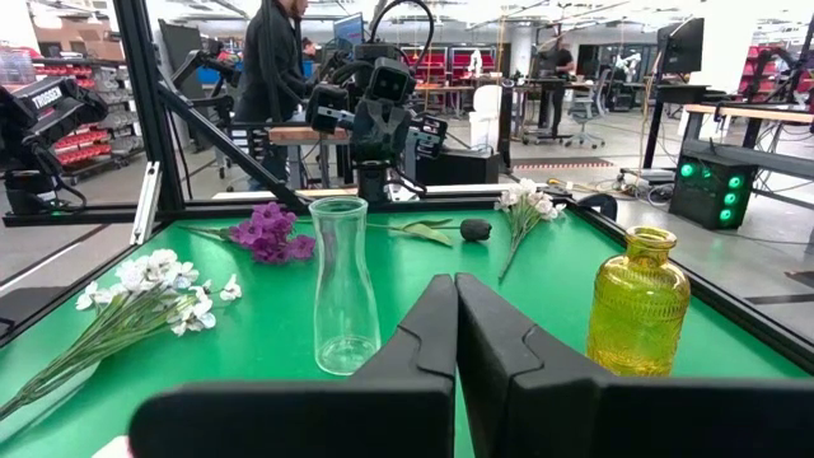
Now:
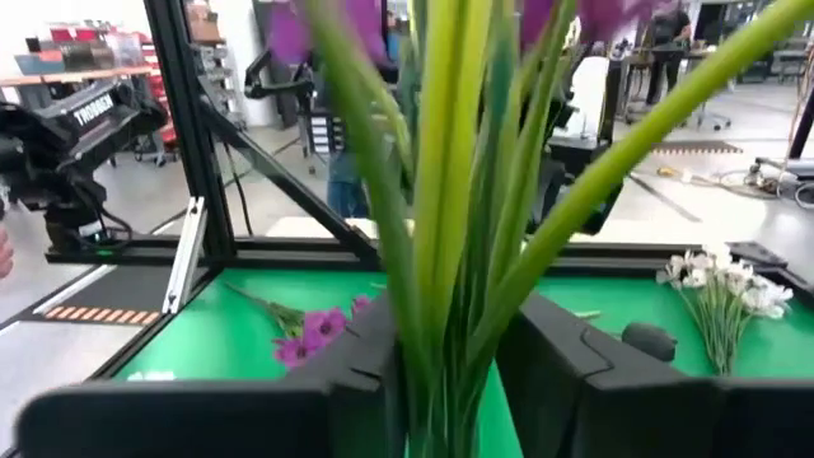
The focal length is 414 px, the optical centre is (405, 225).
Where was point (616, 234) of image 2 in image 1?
[475, 189]
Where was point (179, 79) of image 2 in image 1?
[143, 67]
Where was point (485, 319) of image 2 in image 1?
moved
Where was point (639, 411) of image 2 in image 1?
on the gripper
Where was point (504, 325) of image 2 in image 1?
on the gripper
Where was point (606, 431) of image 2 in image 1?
on the gripper
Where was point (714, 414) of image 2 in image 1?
on the gripper
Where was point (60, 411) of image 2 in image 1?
on the gripper
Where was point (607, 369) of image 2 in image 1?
on the gripper
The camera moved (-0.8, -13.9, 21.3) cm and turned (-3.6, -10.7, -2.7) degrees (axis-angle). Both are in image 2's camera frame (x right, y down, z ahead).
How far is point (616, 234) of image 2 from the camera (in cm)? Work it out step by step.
Match in image 1: (475, 189)
Lens distortion: small
Without the rotation = (475, 189) rotated by (3.6, 10.7, 2.7) degrees = (561, 165)
Parallax in y = 165 - 234 = -69 px
Pixels from centre = 165 - 225 = -60 px
Depth = (focal length * move down - pixels from centre * move ahead) / parallax = (414 * (-13.9) - (-60) * 21.3) / (-69) = (-5754.6 - (-1278)) / (-69) = -4476.6 / (-69) = 64.9 cm
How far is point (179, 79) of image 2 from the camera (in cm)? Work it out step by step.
Match in image 1: (143, 67)
Lens distortion: small
Without the rotation = (143, 67) rotated by (3.6, 10.7, 2.7) degrees = (243, 43)
Parallax in x = 243 - 179 = 64 px
Pixels from centre = 243 - 405 = -162 px
Depth = (focal length * move right - pixels from centre * move ahead) / parallax = (414 * (-0.8) - (-162) * 21.3) / 64 = (-331.2 - (-3450.6)) / 64 = 3119.4 / 64 = 48.7 cm
